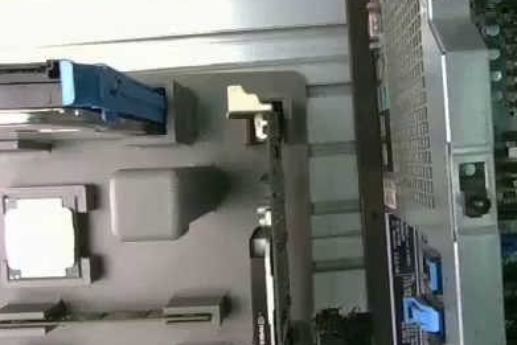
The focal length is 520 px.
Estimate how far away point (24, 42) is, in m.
0.343
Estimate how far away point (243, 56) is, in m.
0.344
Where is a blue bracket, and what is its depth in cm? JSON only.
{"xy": [97, 86], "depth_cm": 19.5}
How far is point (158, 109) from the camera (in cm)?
29.1
